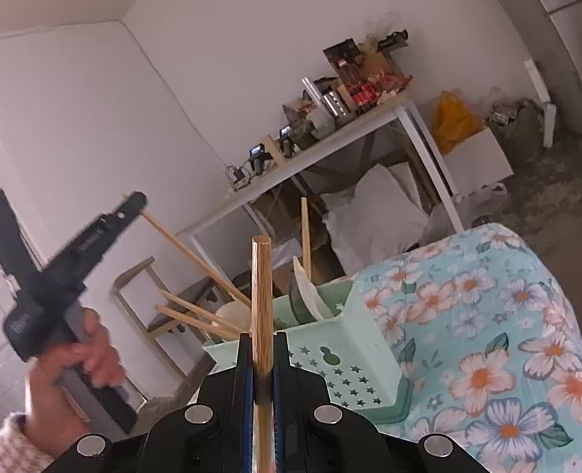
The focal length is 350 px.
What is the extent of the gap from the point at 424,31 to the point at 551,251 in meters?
1.55

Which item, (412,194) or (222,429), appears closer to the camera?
(222,429)

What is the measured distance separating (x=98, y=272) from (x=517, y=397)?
1919mm

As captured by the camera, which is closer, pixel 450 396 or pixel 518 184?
pixel 450 396

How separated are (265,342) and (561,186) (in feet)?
5.79

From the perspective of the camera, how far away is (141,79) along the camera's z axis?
2.50 metres

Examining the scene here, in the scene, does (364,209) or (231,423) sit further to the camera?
(364,209)

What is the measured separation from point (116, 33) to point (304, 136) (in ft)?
7.36

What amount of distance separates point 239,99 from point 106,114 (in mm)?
992

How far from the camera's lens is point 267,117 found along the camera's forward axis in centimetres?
248.4

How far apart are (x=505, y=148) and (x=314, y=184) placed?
1317mm

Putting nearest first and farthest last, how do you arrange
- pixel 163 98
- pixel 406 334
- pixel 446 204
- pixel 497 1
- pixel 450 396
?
pixel 450 396 < pixel 406 334 < pixel 446 204 < pixel 497 1 < pixel 163 98

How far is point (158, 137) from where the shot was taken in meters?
2.44

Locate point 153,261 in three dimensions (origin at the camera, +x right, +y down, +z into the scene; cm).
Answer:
(-81.8, 14.5, 198.0)

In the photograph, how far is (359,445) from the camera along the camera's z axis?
0.07m

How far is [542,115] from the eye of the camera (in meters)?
1.62

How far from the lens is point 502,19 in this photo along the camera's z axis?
5.197ft

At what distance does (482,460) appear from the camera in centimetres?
19.7

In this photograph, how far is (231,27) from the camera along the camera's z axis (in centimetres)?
226.5

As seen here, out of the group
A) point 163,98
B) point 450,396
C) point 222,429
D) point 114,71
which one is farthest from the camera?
point 163,98

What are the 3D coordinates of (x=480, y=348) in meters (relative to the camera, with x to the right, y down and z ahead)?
(0.188, 0.105, 0.296)

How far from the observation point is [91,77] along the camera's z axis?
6.935 ft

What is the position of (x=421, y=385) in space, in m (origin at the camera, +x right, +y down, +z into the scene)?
(0.133, 0.146, 0.315)
